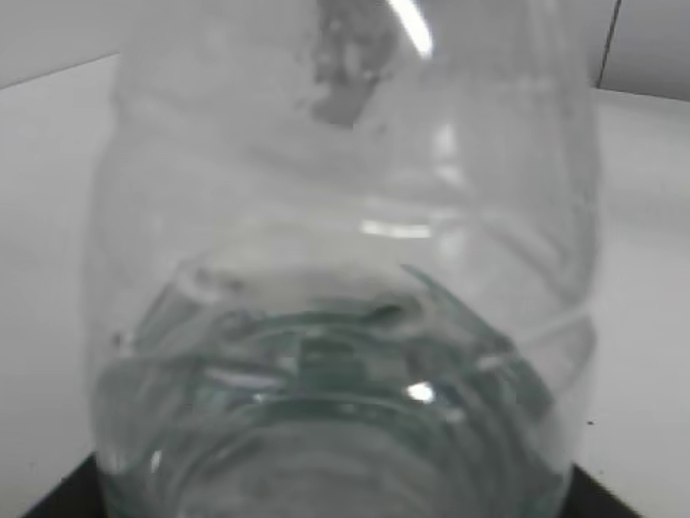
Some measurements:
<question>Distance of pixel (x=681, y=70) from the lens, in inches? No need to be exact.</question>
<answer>About 24 in.</answer>
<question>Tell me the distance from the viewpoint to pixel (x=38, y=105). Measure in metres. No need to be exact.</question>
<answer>About 0.46 m.</answer>
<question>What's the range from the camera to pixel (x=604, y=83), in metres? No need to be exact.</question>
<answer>About 0.64 m.</answer>
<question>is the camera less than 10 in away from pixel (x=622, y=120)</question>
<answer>No.</answer>
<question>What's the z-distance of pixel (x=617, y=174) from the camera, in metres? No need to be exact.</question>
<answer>About 0.42 m.</answer>
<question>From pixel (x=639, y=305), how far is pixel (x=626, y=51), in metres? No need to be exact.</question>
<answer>About 0.40 m.</answer>
